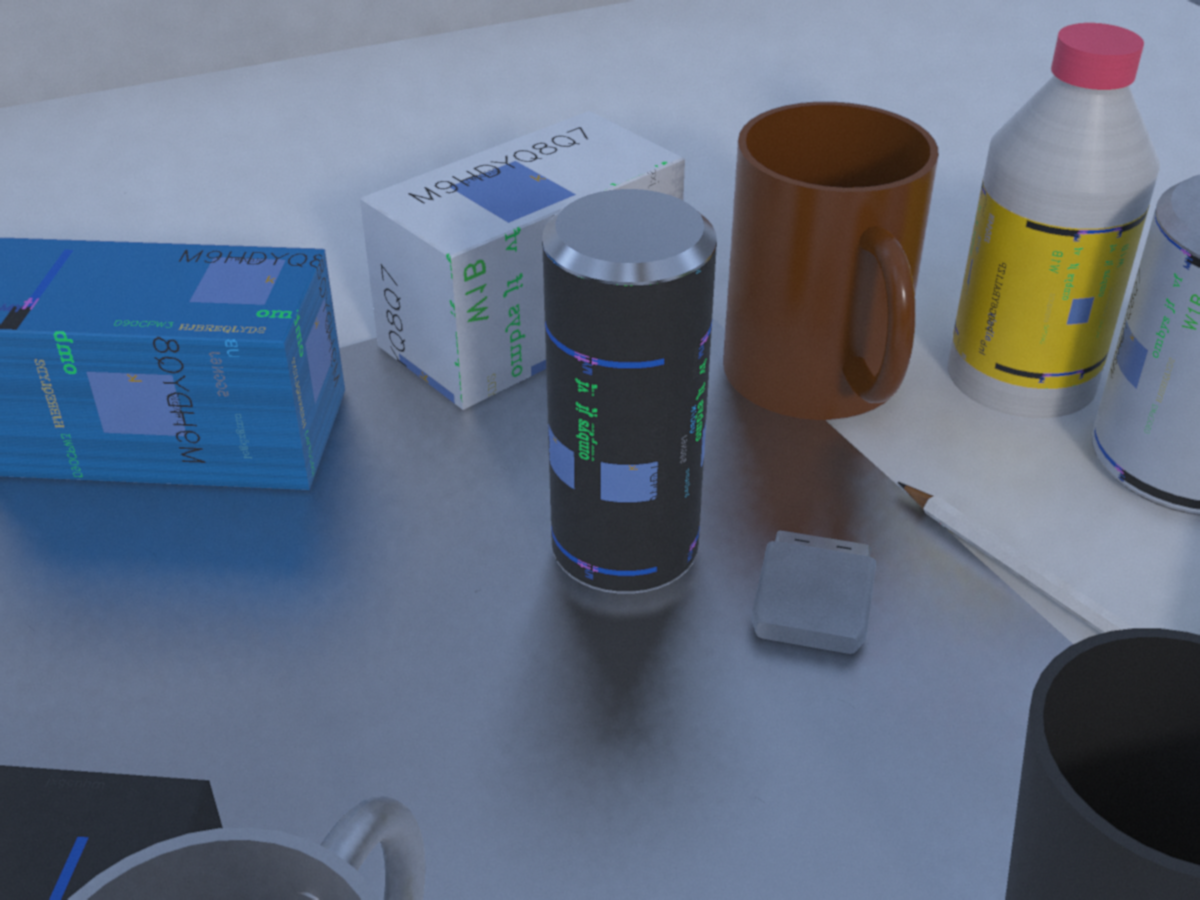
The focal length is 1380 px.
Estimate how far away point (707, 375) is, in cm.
44.2
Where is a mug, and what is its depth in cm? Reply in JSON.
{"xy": [826, 257], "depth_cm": 51.3}
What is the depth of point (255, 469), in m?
0.52
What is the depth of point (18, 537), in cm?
50.6
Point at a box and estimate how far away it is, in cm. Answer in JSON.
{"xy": [488, 249], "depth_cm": 53.1}
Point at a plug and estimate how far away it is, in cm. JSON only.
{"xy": [814, 592], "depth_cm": 47.0}
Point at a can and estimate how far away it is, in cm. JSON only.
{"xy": [627, 385], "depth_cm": 42.1}
